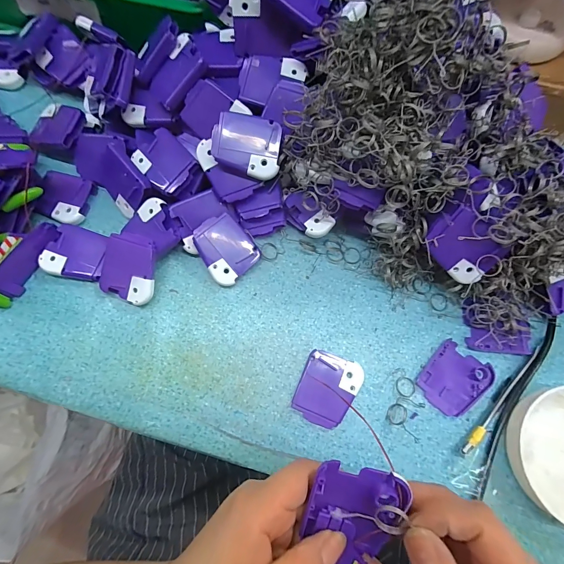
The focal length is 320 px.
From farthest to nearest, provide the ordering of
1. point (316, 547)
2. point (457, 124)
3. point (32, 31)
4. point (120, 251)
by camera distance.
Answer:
point (32, 31) → point (120, 251) → point (457, 124) → point (316, 547)

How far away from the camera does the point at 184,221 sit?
1.026 feet

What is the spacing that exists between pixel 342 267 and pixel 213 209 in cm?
14.2

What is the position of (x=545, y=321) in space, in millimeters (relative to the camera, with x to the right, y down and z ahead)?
(254, 38, 310)

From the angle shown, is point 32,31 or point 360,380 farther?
point 32,31

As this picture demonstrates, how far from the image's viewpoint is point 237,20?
0.29m

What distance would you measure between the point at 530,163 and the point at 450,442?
0.24 m

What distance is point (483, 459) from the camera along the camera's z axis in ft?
0.90

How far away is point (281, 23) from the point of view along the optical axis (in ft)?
0.96

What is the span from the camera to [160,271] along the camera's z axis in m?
0.32

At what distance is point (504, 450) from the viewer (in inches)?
10.84

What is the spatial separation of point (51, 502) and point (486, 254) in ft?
2.52

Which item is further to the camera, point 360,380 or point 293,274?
point 293,274

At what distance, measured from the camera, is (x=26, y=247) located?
1.008 ft

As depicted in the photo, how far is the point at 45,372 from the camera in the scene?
0.962 ft

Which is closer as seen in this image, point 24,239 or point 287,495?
point 287,495

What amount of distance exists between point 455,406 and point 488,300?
10.0cm

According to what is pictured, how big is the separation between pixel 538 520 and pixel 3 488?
2.675ft

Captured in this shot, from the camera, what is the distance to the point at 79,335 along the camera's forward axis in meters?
0.30

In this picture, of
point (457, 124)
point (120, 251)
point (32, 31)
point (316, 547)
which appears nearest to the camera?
point (316, 547)

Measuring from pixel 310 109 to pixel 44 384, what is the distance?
0.33 meters

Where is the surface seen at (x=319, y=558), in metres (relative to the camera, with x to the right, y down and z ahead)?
(0.020, 0.149, 0.172)

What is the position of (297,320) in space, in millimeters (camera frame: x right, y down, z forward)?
(15, 37, 312)
